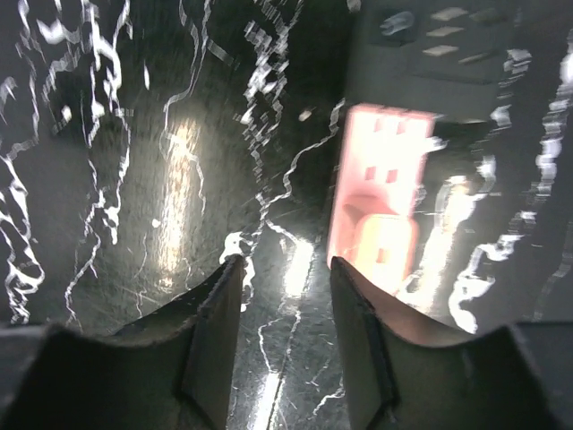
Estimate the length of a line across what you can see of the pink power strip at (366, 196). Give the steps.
Real size ≈ 4.7 cm
Opposite edges: (336, 192), (414, 204)
Size in the image = √((414 − 336)² + (204 − 192)²) = 79 px
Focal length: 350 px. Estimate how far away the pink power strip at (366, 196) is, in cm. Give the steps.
Distance from the camera = focal length × real size / size in the image = 350 × 4.7 / 79 = 20.8 cm
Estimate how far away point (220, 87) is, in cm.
22.0
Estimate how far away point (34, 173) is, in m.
0.239
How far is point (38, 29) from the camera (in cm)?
21.4
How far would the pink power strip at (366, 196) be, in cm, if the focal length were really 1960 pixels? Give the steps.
Distance from the camera = focal length × real size / size in the image = 1960 × 4.7 / 79 = 116.6 cm
